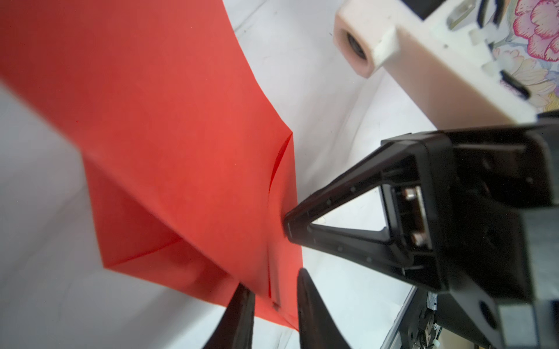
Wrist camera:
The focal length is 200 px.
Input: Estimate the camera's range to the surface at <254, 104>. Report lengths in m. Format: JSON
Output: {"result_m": 0.116}
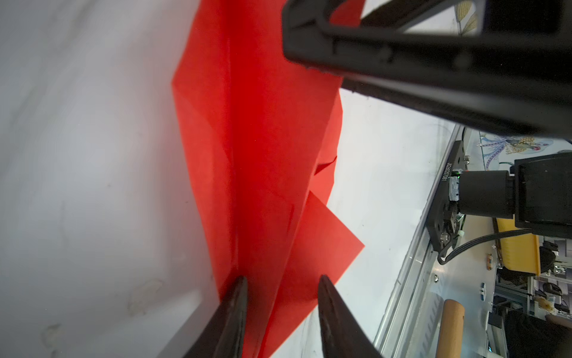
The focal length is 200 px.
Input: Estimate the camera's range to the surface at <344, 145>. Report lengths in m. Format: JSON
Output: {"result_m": 0.158}
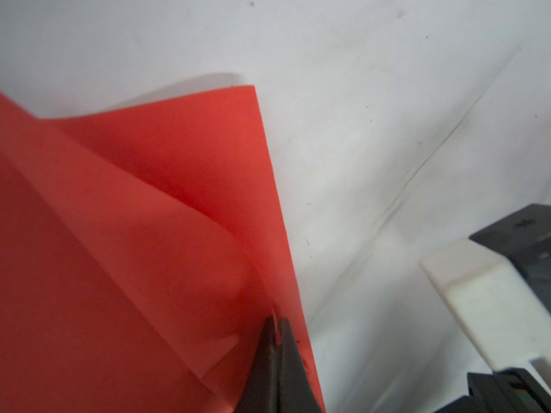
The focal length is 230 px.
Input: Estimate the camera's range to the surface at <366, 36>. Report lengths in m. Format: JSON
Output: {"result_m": 0.104}
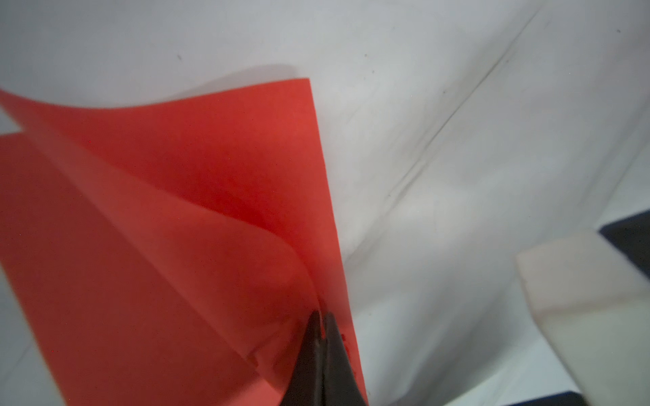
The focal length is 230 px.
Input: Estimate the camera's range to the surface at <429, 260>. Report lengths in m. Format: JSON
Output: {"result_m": 0.111}
